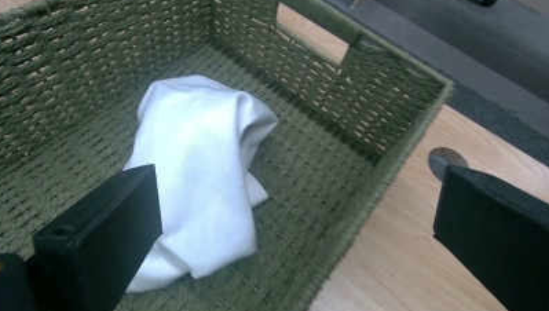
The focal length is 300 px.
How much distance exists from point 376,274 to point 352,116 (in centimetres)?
15.1

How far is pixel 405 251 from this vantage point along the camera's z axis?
27.8 centimetres

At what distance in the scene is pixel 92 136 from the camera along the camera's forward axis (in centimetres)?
28.2

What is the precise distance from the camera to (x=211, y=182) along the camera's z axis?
21.2 cm

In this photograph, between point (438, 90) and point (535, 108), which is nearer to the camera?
point (438, 90)

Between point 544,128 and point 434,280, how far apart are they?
4.539 ft

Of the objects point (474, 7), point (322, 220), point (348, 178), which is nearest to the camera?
point (322, 220)

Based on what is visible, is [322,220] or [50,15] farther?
[322,220]

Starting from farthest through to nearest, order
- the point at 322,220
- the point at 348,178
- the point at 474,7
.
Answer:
the point at 474,7 > the point at 348,178 > the point at 322,220

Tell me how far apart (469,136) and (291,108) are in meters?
0.219

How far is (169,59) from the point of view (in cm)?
33.4

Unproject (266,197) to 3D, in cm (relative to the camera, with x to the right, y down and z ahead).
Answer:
(-0.8, 3.8, 27.2)

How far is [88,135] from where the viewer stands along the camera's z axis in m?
0.281

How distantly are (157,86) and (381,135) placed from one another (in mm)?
213

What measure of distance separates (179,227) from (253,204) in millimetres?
80

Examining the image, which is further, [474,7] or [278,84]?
[474,7]

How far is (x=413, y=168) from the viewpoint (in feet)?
1.065

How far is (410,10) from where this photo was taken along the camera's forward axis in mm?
1504

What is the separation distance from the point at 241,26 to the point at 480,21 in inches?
67.95

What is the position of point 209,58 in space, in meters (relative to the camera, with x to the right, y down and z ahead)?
(-0.077, -0.115, 0.353)

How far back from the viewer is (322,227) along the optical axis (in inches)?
10.73

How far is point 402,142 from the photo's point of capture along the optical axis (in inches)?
8.90

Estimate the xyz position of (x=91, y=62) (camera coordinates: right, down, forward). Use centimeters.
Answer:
(-15.9, -8.1, 25.5)
